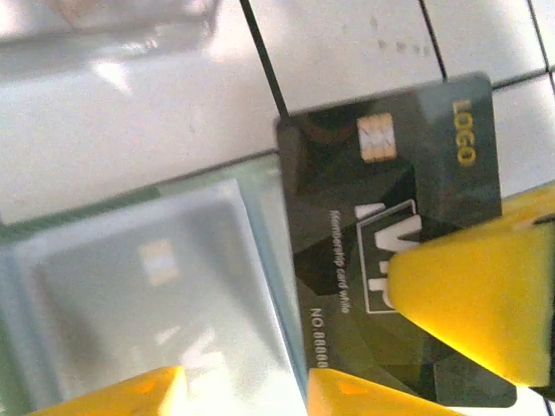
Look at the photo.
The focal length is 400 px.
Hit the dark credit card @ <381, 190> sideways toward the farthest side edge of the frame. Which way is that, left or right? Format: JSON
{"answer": "left"}
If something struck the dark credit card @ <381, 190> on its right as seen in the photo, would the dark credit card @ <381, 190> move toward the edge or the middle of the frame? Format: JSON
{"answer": "the middle"}
